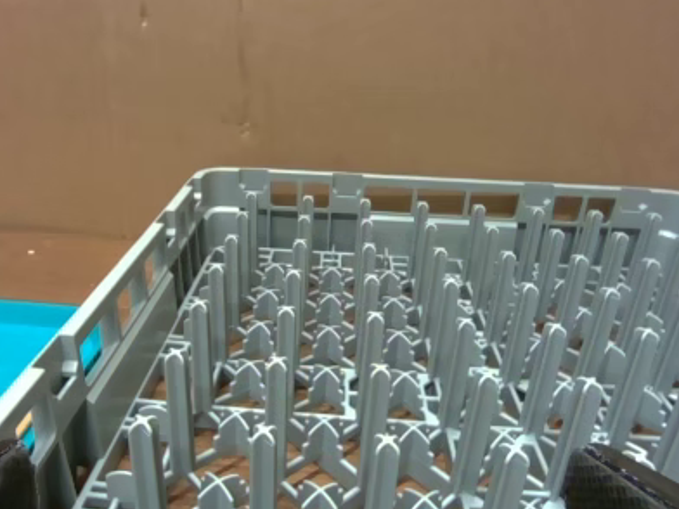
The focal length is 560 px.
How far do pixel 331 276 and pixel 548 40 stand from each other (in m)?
0.30

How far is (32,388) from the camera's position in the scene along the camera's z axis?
0.24 m

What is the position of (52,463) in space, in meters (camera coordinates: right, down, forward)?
(-0.137, 0.100, 0.256)

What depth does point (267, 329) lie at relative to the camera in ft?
1.48

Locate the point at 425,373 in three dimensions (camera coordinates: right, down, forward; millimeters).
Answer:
(62, 87, 417)

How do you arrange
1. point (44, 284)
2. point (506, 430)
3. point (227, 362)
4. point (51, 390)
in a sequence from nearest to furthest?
point (51, 390)
point (506, 430)
point (227, 362)
point (44, 284)

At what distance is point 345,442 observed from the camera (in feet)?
1.15

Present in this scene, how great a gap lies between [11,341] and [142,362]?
5.74 inches

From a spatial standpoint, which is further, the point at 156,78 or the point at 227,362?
the point at 156,78

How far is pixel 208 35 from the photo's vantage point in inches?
21.79

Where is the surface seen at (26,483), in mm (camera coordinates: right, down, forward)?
(-52, 38, 89)

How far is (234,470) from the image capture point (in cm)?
33.0

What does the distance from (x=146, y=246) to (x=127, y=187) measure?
284mm

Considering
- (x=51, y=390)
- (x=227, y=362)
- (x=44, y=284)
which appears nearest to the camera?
(x=51, y=390)

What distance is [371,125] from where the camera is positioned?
0.58 m

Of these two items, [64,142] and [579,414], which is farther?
[64,142]

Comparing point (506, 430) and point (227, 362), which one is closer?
point (506, 430)

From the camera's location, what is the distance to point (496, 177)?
1.942ft

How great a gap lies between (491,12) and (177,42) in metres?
0.30

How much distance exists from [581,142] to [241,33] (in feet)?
1.16

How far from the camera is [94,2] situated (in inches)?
21.62

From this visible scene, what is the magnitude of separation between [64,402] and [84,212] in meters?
0.42

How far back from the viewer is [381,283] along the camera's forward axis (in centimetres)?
54.1
